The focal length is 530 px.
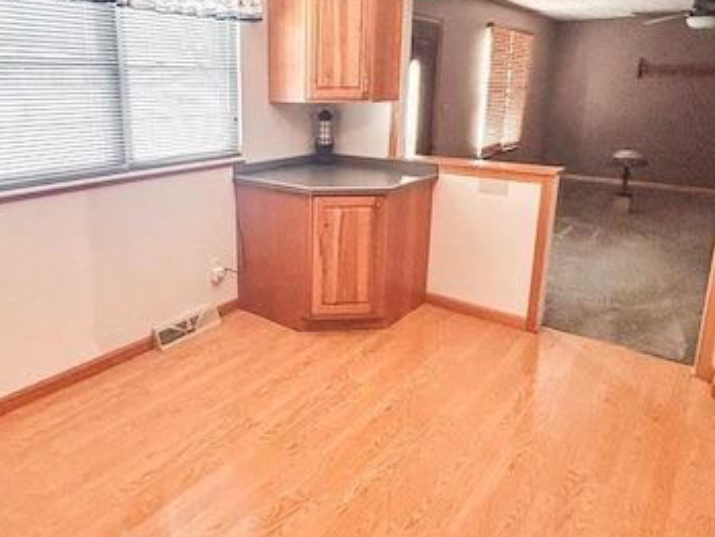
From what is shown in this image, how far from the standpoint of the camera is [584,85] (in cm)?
759

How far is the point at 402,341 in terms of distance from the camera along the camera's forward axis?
3.15 m

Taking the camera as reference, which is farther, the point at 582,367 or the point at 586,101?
the point at 586,101

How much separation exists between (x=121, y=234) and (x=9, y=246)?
1.80 feet

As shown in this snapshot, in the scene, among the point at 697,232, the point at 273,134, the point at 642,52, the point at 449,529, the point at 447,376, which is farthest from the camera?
the point at 642,52

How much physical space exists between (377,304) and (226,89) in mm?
1568

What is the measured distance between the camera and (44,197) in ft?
7.05

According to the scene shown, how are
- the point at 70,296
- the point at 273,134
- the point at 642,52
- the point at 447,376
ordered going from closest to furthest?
the point at 70,296 → the point at 447,376 → the point at 273,134 → the point at 642,52

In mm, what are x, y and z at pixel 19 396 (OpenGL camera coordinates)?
(-1520, -564, -2261)

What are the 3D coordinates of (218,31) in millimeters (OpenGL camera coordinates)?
(-824, 1386, -2856)

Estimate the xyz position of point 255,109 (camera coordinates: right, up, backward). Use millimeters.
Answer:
(-660, 1005, -3160)

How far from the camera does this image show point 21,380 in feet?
7.42

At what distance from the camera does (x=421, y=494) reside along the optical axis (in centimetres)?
203

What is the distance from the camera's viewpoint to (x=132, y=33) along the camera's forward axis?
239cm

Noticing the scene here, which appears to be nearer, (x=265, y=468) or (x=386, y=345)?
(x=265, y=468)

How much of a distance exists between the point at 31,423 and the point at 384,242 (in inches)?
76.5

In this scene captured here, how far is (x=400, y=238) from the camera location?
10.6ft

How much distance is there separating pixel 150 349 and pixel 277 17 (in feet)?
6.85

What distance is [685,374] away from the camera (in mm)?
2973

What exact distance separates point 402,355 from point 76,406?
5.37 ft

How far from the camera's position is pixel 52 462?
199 cm

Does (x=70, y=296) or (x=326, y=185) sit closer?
(x=70, y=296)

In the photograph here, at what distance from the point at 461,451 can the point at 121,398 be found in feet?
4.92
